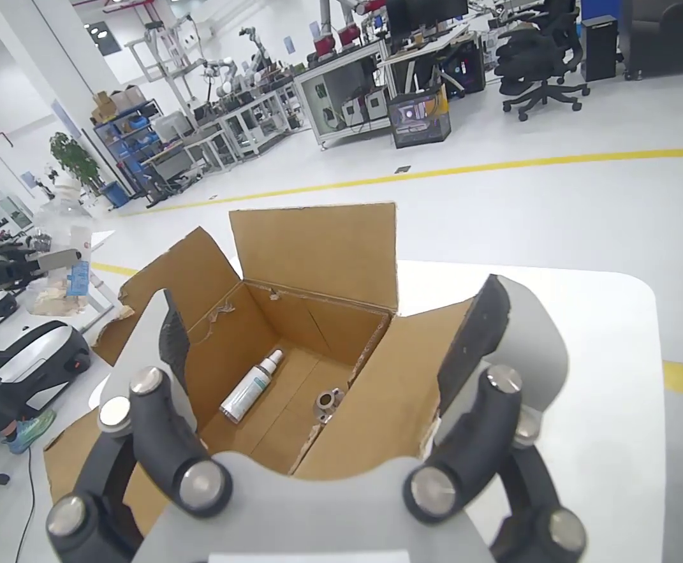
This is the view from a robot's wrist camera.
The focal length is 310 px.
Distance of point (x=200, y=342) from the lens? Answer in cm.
48 cm.

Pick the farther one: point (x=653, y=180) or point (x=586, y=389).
Point (x=653, y=180).

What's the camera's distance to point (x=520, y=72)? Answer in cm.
254 cm.

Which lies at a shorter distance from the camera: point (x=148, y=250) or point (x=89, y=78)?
Point (x=148, y=250).

